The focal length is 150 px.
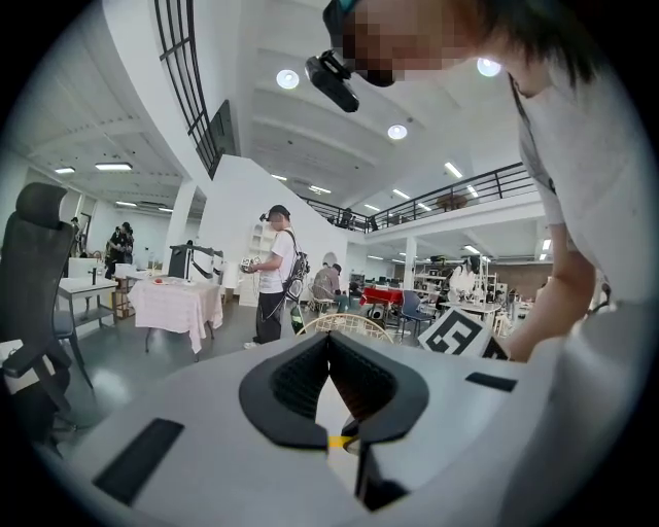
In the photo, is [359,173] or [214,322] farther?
[359,173]

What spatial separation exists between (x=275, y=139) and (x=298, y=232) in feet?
13.91

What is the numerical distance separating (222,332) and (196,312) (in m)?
0.96

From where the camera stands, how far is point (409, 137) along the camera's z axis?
4003 millimetres

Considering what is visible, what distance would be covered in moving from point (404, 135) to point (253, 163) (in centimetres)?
408.1

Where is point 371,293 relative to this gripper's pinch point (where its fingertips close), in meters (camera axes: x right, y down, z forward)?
(0.853, 0.602, 2.859)

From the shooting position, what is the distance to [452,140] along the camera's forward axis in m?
3.43

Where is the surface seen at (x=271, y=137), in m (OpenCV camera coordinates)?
(-2.130, -4.681, 4.758)

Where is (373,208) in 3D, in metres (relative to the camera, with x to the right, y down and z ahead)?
(2.726, -3.149, 8.819)

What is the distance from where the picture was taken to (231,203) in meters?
3.19

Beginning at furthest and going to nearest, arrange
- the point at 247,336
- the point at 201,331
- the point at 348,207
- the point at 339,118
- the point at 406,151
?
the point at 348,207 > the point at 406,151 > the point at 339,118 > the point at 247,336 > the point at 201,331

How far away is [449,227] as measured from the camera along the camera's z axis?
3301mm

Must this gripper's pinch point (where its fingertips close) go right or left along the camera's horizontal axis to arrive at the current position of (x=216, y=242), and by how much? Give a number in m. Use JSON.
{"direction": "left", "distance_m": 2.491}

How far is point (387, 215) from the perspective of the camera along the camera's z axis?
557.7 cm

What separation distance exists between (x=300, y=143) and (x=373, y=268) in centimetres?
663.4

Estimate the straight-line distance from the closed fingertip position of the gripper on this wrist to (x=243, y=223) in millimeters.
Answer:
3853

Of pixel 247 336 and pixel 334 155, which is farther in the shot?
pixel 334 155

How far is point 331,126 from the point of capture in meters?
4.31

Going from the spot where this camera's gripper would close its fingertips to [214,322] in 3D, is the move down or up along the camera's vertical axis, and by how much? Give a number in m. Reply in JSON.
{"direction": "down", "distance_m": 0.619}

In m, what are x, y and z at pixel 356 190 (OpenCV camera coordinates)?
(1.507, -3.637, 7.567)

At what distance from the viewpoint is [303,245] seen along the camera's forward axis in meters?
3.89

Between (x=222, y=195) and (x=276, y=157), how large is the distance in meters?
3.98

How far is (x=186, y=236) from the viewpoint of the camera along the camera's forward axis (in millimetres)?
4295

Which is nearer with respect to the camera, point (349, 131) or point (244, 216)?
point (244, 216)

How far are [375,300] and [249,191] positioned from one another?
377.7 centimetres

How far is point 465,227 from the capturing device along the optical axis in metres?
2.97

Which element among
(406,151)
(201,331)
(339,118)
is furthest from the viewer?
(406,151)
